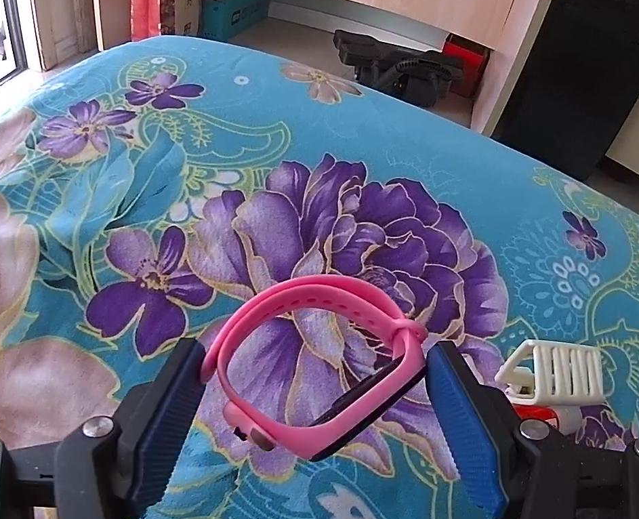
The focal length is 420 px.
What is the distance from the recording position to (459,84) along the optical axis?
1.214 m

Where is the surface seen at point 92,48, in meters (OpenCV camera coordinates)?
(-0.782, -0.716, 1.142)

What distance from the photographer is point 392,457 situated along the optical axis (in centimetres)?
17.5

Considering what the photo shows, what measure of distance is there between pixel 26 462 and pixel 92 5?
1.443 m

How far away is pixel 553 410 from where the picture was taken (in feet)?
0.596

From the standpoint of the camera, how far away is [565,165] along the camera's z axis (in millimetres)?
1114

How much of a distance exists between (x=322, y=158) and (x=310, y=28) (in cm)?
143.8

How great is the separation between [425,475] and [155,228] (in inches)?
7.52

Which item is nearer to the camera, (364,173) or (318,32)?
(364,173)

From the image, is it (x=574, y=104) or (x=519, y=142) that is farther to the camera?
(x=519, y=142)

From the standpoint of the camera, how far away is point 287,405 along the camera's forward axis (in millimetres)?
183

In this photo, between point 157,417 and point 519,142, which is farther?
point 519,142

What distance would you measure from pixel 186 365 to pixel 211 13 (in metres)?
1.430

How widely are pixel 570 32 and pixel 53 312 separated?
1.224 metres

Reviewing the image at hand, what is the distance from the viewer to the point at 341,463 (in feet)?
0.558

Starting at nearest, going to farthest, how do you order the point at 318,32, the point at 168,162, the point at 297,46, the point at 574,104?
the point at 168,162 < the point at 574,104 < the point at 297,46 < the point at 318,32

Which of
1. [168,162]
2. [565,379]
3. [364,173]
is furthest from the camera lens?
[364,173]

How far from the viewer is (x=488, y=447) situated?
0.229 ft

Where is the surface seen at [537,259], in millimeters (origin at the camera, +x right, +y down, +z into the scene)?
(153, 2, 264)

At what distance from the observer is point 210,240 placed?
227mm

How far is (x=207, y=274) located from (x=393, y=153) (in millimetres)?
174

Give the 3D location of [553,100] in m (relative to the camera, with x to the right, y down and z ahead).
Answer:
(0.684, -0.450, 1.006)

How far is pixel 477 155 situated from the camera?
0.327m
